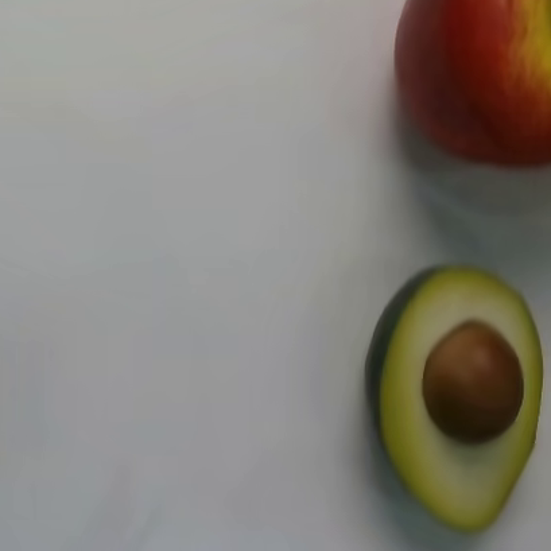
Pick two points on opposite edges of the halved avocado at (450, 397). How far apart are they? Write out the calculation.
True size ~ 7.9 cm
Edge pixels: (437, 517), (466, 266)
Apparent size = sqrt((466 - 437)**2 + (517 - 266)**2) = 253 px
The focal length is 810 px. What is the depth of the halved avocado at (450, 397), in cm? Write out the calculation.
Depth = focal length * true size / apparent size = 810 * 7.9 / 253 = 25.3 cm
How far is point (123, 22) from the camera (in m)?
0.277
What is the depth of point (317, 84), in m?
0.288
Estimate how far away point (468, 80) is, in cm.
22.9
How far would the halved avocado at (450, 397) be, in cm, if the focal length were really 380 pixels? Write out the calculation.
Depth = focal length * true size / apparent size = 380 * 7.9 / 253 = 11.9 cm
